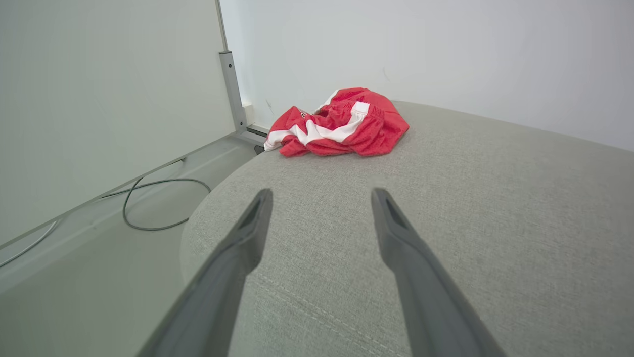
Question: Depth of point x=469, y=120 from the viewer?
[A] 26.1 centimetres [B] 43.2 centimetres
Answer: B

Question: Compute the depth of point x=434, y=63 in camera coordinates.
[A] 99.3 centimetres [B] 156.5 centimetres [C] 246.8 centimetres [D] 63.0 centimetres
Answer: D

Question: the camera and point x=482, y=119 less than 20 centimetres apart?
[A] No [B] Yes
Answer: A

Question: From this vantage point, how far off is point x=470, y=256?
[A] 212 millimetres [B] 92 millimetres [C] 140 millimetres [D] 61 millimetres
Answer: A

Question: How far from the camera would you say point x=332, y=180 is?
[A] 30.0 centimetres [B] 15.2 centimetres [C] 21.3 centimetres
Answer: A

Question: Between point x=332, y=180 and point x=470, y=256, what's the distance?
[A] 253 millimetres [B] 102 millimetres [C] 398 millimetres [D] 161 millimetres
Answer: D

